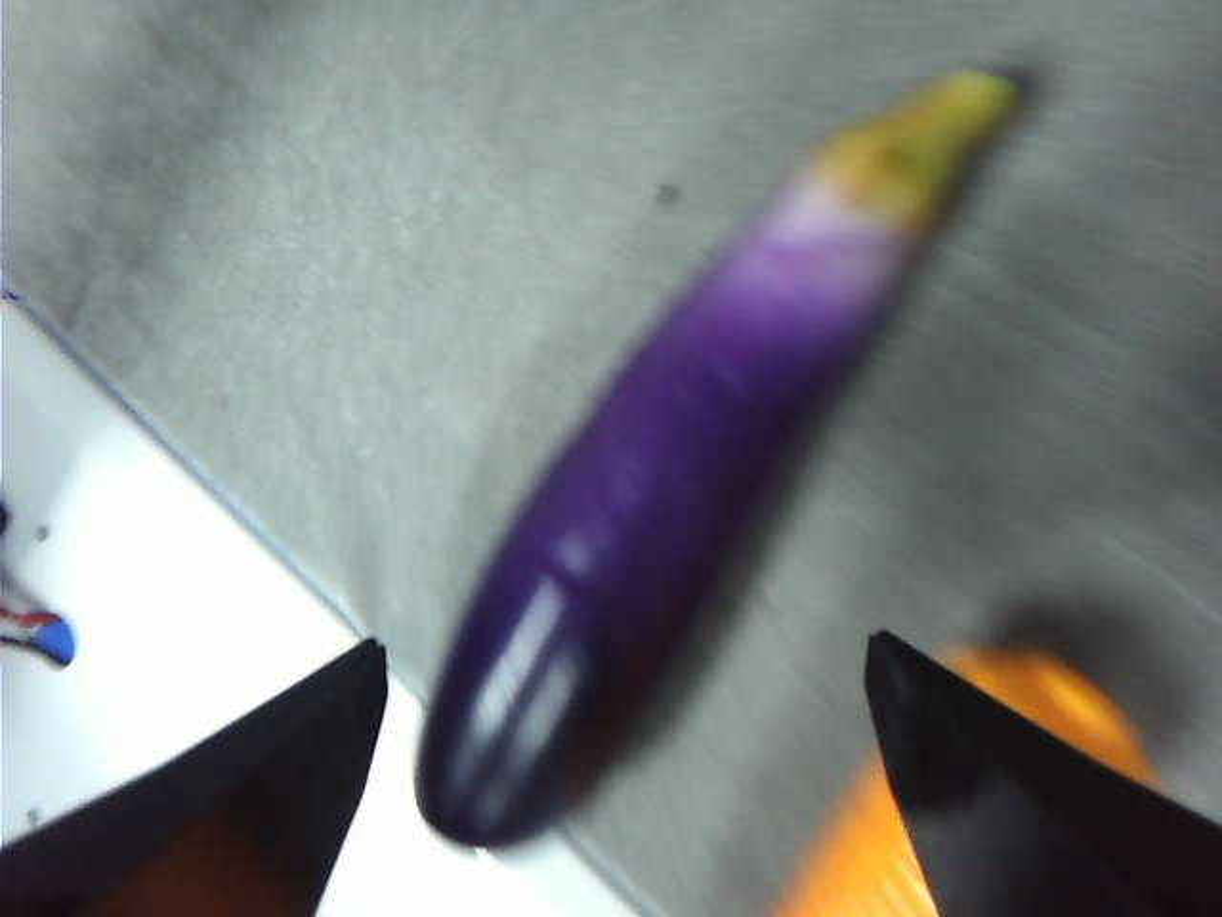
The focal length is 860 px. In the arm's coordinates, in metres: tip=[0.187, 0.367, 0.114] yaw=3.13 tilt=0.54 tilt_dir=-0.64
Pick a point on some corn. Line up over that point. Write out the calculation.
Corn: at (863, 853)
Going straight down, the gripper lands at: (782, 567)
Gap right in the image ≈ 0.025 m
Gap up in the image ≈ -0.048 m
Image right, in the arm's axes = (cos(yaw), sin(yaw)) = (cos(3.13), sin(3.13)) = (-1.000, 0.012)
Image up, in the arm's axes = (-sin(yaw), cos(yaw)) = (-0.012, -1.000)
Move = gap right × image right + gap up × image up = 0.025 × (-1.000, 0.012) + (-0.048) × (-0.012, -1.000) = (-0.024, 0.048) m
Goal = tip + move = (0.187, 0.367) + (-0.024, 0.048) = (0.163, 0.415) m
Distance to move = √((-0.024)² + 0.048²) = 0.054 m
Lined up before the move (within 0.02 m)? 0.054 ≥ 0.02, so no
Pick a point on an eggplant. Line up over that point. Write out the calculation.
Eggplant: at (671, 478)
Going straight down, the gripper lands at: (782, 567)
Gap right in the image ≈ -0.021 m
Gap up in the image ≈ 0.020 m
Image right, in the arm's axes = (cos(yaw), sin(yaw)) = (cos(3.13), sin(3.13)) = (-1.000, 0.012)
Image up, in the arm's axes = (-sin(yaw), cos(yaw)) = (-0.012, -1.000)
Move = gap right × image right + gap up × image up = -0.021 × (-1.000, 0.012) + 0.020 × (-0.012, -1.000) = (0.021, -0.020) m
Goal = tip + move = (0.187, 0.367) + (0.021, -0.020) = (0.208, 0.347) m
Distance to move = √(0.021² + (-0.020)²) = 0.029 m
Lined up before the move (within 0.02 m)? 0.029 ≥ 0.02, so no
